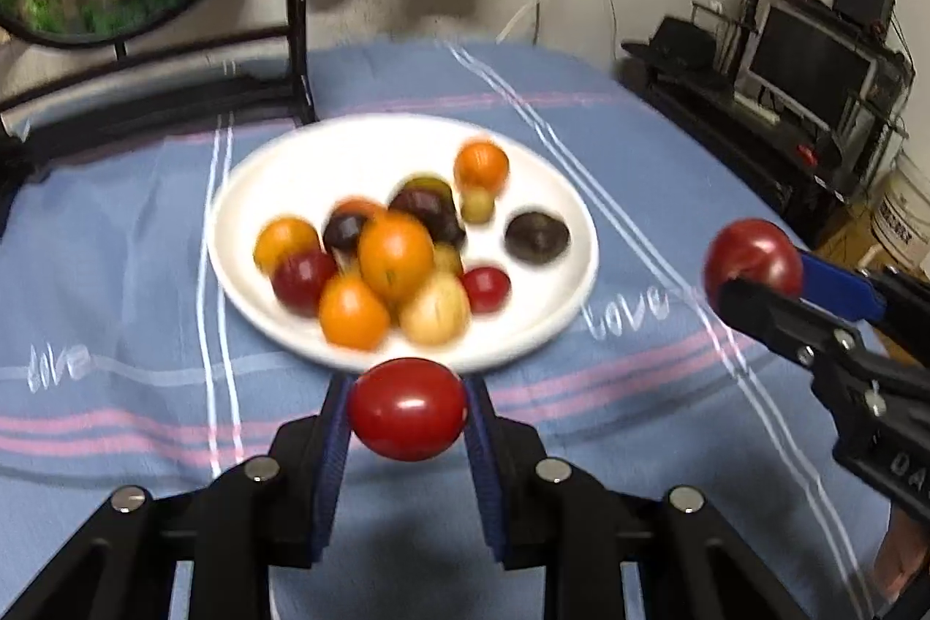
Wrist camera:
object width the small red tomato at (406, 408): 3.0cm
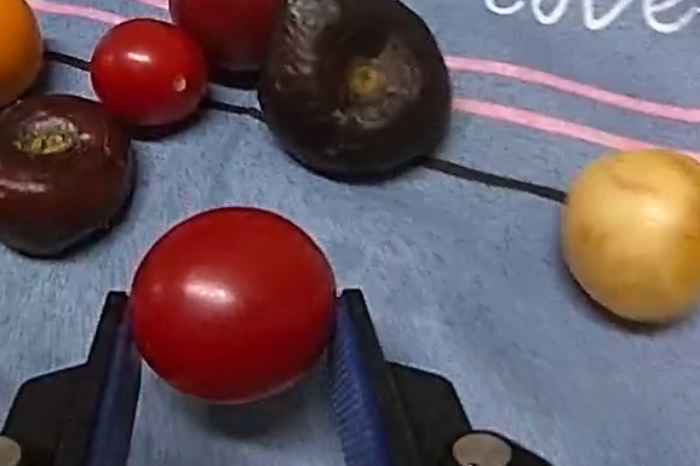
object width the red tomato at (233, 305): 3.3cm
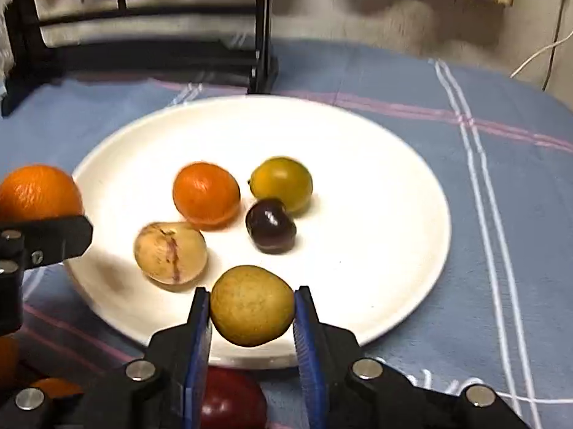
object width the pale yellow fruit at (169, 252): 4.2cm
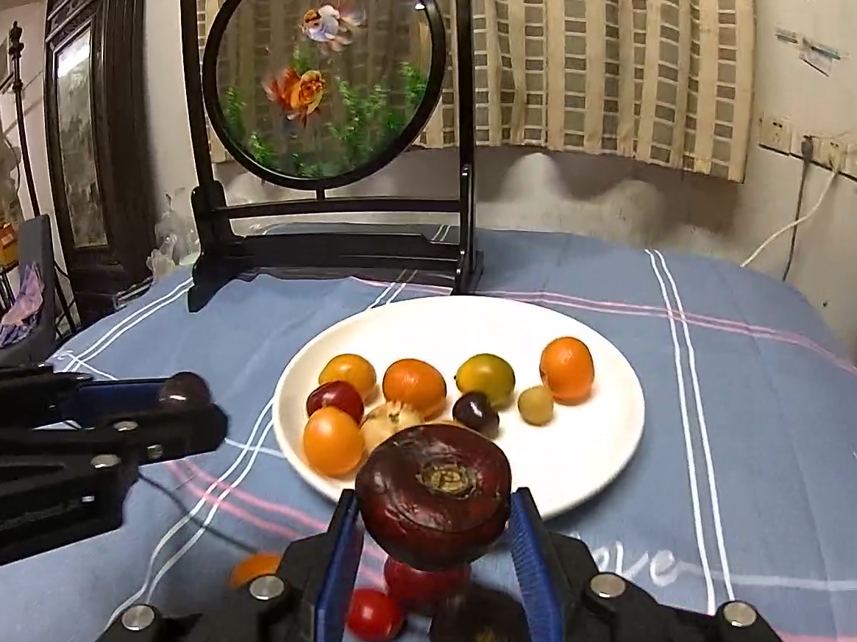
object width the orange at (565, 362): 3.9cm
